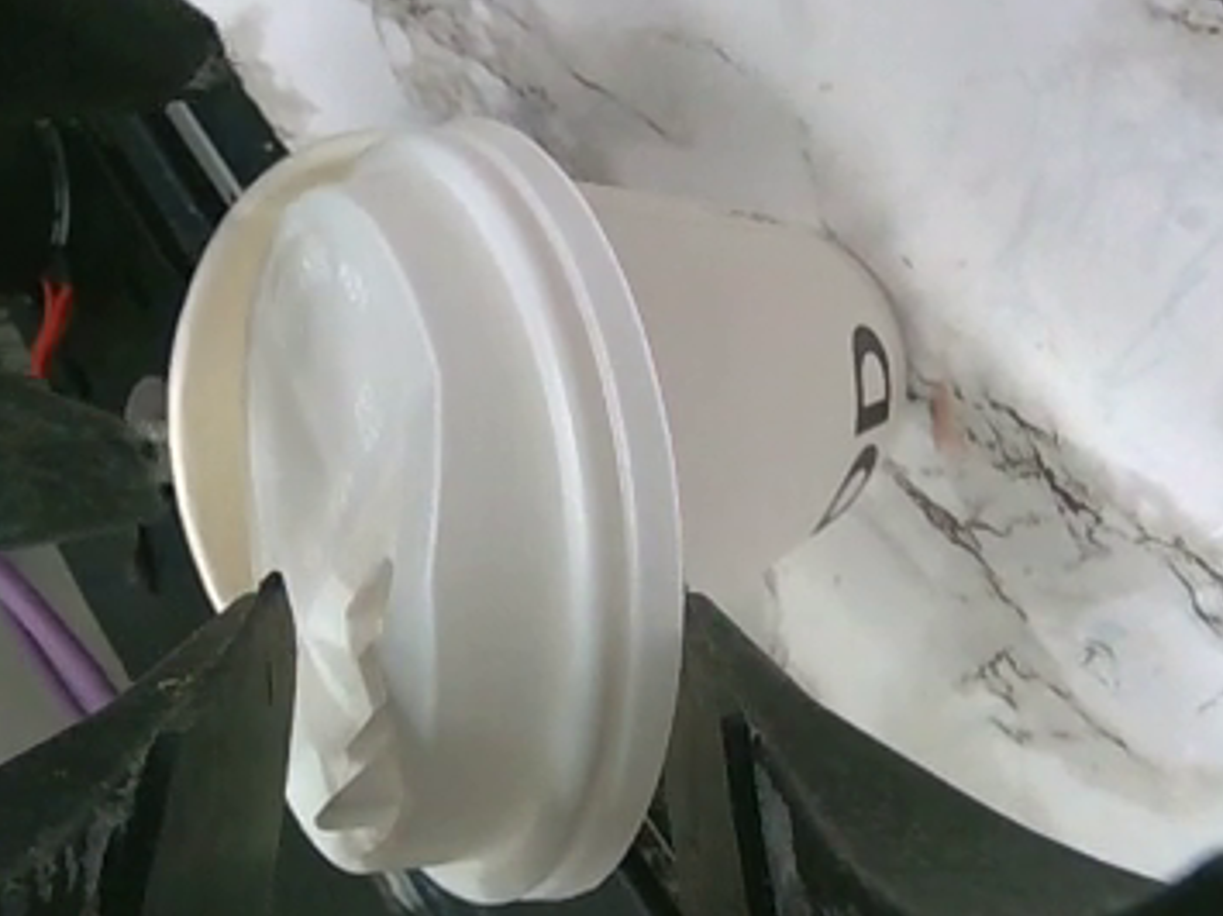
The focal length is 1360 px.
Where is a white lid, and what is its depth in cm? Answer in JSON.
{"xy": [439, 408], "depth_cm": 14.3}
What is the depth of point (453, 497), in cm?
14.2
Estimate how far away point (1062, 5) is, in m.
0.226
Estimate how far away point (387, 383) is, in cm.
15.2
